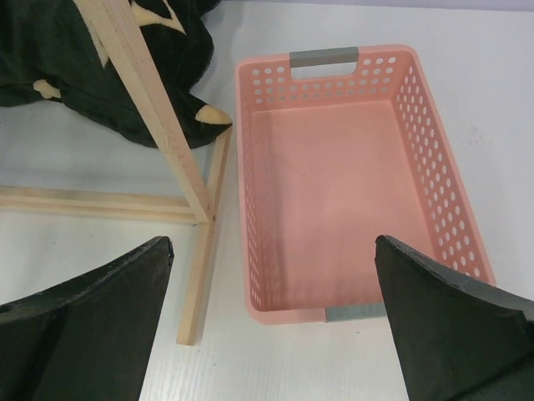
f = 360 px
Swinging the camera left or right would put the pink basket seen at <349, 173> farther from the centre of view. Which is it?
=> left
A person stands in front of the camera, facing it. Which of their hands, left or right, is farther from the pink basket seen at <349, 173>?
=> right
